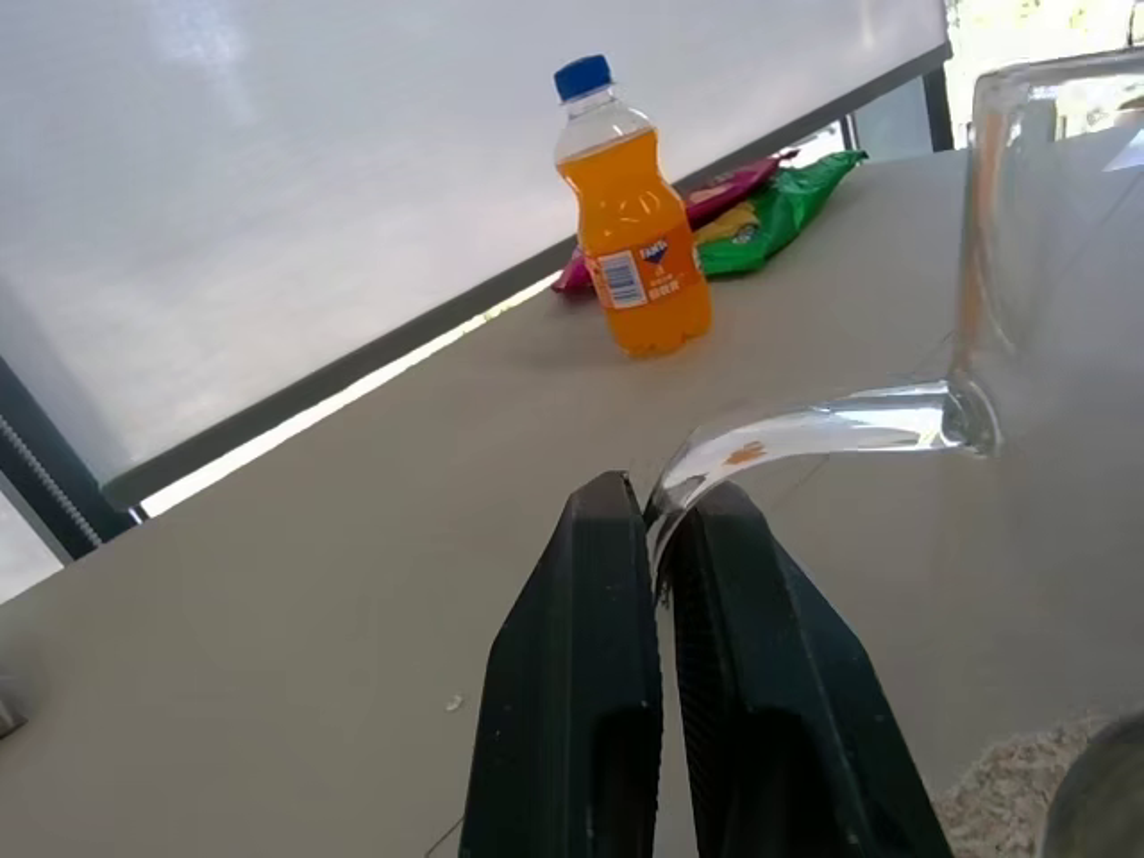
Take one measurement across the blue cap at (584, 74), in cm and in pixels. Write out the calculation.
True size ≈ 2.9 cm
Endpoints: (556, 87), (609, 65)
Apparent size = √((609 − 556)² + (87 − 65)²) = 57 px
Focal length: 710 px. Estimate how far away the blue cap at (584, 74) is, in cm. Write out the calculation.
Distance from the camera = focal length × true size ÷ apparent size = 710 × 2.9 ÷ 57 = 36.1 cm
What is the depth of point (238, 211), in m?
0.625
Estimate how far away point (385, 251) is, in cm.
71.1
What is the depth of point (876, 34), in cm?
117.3
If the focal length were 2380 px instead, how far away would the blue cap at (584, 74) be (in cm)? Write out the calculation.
Distance from the camera = focal length × true size ÷ apparent size = 2380 × 2.9 ÷ 57 = 121.1 cm
